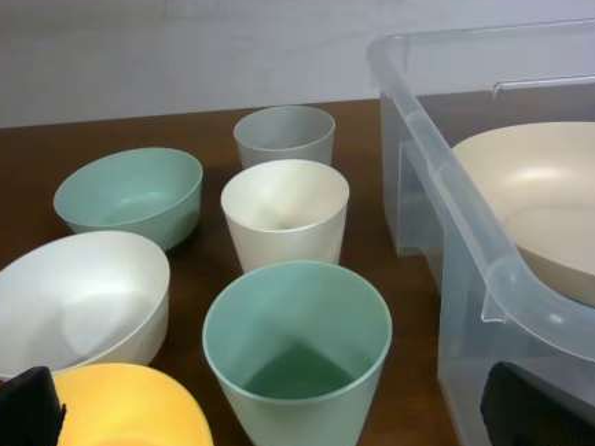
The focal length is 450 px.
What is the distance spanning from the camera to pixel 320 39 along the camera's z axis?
0.548m

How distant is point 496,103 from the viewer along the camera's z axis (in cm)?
34.0

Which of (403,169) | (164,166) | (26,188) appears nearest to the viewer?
(403,169)

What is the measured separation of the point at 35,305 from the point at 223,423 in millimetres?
155

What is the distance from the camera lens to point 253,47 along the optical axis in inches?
21.71

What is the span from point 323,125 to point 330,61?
25.2 centimetres

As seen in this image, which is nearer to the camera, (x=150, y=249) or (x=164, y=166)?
(x=150, y=249)

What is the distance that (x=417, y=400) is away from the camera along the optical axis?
0.243 m

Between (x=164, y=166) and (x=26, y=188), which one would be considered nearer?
(x=164, y=166)

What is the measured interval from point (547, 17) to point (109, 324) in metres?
0.577

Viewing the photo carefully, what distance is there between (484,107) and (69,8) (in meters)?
0.480

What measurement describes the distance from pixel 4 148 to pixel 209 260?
0.384 meters

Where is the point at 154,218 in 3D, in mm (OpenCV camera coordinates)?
(-107, -3, 330)

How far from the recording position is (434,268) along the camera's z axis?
0.318 meters

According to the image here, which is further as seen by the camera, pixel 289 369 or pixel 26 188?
pixel 26 188

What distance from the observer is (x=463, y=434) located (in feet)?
0.734

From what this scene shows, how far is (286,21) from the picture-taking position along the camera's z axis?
1.757ft

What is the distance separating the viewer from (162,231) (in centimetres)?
33.9

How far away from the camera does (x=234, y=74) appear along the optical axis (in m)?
0.571

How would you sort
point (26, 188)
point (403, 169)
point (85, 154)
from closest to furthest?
point (403, 169) < point (26, 188) < point (85, 154)

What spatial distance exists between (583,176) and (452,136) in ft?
0.323

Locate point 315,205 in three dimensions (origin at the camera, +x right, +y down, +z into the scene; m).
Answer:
(0.011, -0.012, 0.297)

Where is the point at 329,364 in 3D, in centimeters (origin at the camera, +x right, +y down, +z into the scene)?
(1.7, 7.7, 24.3)
